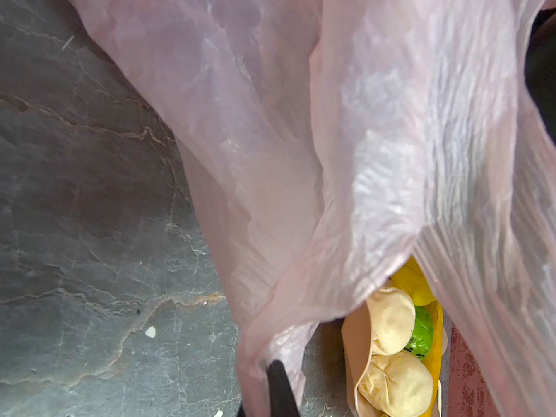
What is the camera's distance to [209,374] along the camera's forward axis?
186 millimetres

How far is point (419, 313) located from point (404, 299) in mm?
59

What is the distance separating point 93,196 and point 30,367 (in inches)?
3.05

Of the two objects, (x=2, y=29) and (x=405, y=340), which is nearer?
(x=2, y=29)

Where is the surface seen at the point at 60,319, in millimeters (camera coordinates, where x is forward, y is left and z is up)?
(128, 104, -50)

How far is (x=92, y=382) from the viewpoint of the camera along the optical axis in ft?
0.444

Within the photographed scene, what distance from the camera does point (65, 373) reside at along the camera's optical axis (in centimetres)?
12.7

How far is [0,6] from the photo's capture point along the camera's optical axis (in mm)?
120

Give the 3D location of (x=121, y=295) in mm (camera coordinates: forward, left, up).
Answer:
(149, 86, -45)

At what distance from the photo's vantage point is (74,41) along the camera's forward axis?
0.140m

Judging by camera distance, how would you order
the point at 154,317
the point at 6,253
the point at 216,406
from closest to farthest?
the point at 6,253
the point at 154,317
the point at 216,406

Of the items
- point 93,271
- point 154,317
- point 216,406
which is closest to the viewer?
point 93,271

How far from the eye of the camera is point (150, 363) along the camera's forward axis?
0.157 metres

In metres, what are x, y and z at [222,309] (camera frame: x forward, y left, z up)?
(0.198, 0.040, -0.068)

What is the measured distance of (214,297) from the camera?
193 millimetres

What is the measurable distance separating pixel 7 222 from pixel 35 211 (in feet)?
0.035

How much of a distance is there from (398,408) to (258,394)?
27.6 cm

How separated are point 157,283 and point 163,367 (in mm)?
48

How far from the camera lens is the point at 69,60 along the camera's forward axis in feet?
0.453

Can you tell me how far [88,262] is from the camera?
13.8cm

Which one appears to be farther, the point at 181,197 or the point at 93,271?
the point at 181,197

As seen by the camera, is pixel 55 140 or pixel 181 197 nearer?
pixel 55 140

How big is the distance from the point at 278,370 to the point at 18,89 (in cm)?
15.6
